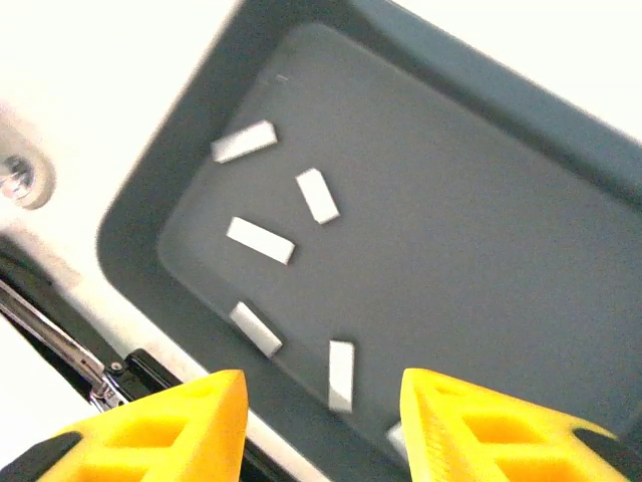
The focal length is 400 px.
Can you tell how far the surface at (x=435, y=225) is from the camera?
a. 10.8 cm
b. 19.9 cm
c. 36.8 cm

b

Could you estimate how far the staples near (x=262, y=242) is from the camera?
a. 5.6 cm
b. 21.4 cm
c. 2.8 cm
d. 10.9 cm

b

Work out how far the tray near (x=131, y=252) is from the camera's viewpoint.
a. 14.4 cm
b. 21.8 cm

b

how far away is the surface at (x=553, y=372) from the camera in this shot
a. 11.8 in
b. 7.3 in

b

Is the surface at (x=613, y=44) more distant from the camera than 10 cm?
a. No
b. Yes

b

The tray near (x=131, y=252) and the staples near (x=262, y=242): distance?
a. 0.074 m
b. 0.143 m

a

